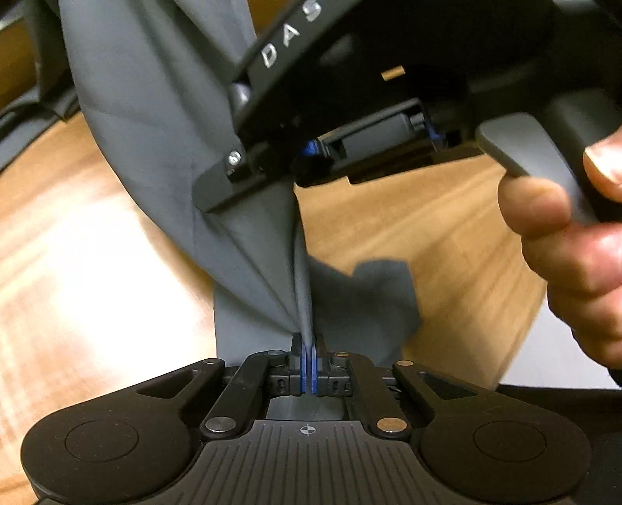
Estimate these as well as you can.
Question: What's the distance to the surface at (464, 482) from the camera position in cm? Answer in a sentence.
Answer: I'd say 3.6 cm.

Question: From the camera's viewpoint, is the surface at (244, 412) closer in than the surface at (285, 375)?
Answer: Yep.

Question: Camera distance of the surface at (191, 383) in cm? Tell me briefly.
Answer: 7.5 cm.

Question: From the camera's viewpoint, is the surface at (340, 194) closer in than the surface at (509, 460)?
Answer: Nope.

